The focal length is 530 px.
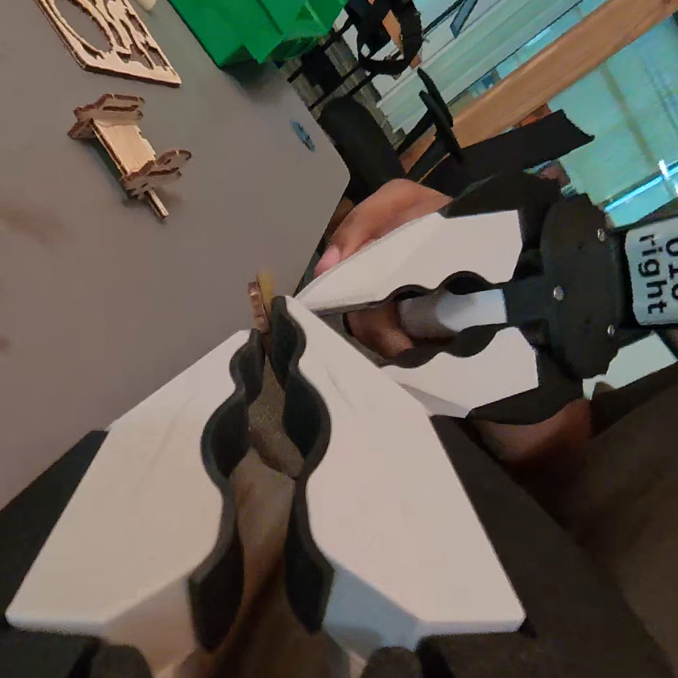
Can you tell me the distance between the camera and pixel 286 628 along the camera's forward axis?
0.174m

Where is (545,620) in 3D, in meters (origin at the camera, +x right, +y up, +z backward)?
(0.024, -0.035, -0.067)

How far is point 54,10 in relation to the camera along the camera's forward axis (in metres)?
0.240

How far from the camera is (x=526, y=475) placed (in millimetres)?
365

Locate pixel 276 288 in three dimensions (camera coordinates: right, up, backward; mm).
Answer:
(-38, 27, -300)

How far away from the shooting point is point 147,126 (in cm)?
26.6

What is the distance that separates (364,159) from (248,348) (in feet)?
5.870

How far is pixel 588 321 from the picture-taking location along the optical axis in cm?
23.0

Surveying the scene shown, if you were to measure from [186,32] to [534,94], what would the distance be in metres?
2.558

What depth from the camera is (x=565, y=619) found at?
0.067m

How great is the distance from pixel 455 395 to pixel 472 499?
10.0cm

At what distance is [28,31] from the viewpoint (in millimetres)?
221

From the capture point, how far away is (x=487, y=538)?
0.077 m

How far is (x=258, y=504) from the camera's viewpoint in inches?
7.81

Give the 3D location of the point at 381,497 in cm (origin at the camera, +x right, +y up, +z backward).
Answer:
(0.6, -2.5, -8.1)

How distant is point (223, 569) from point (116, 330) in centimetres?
12.8
